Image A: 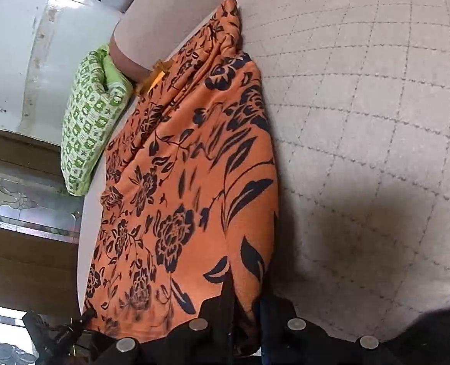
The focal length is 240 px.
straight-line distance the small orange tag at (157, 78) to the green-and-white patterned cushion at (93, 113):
0.337 metres
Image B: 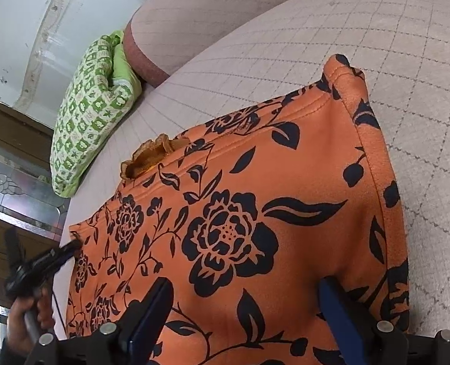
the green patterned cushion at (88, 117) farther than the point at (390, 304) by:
0.498 metres
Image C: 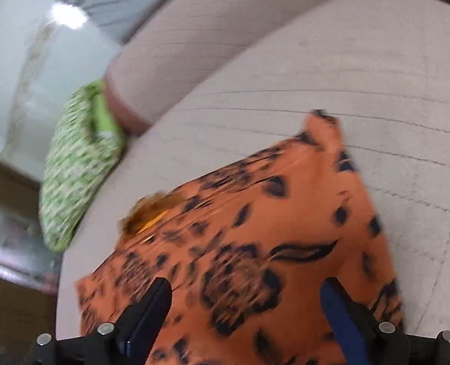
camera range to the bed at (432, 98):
0.144 metres
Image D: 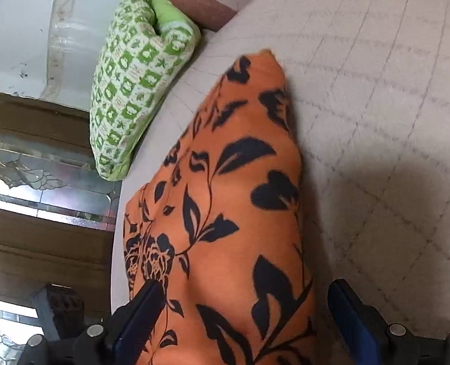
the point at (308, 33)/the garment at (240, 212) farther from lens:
the point at (308, 33)
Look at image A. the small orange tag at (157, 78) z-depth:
0.499 metres
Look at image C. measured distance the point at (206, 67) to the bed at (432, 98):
0.494 metres
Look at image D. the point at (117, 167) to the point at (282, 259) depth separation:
0.566 metres
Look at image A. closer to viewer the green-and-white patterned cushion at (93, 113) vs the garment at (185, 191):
the garment
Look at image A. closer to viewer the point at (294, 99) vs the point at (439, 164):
the point at (439, 164)
